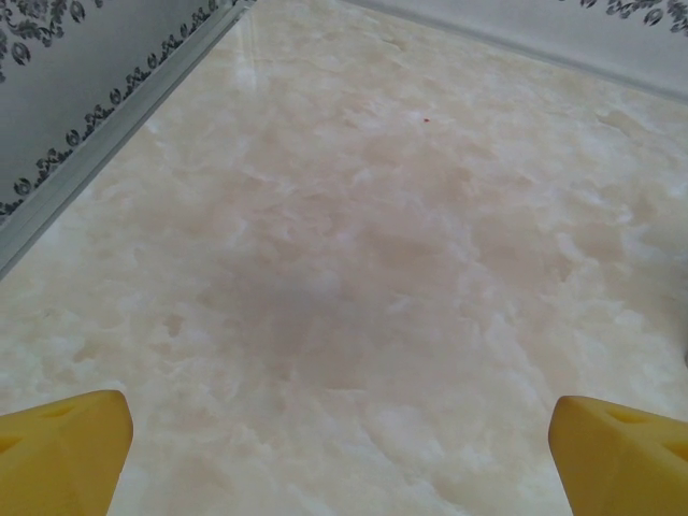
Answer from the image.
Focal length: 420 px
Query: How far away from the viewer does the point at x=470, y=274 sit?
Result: I'd estimate 28.2 cm.
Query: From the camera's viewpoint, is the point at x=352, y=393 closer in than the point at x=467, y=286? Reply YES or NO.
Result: YES
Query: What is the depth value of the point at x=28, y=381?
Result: Maybe 22.5 cm.
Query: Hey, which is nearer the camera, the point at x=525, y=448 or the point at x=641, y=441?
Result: The point at x=641, y=441, it seems.
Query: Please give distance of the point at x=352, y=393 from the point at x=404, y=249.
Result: Around 10.4 cm, point to point.
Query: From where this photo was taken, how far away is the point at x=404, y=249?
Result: About 28.8 cm.
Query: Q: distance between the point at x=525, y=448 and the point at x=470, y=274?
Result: 10.8 cm
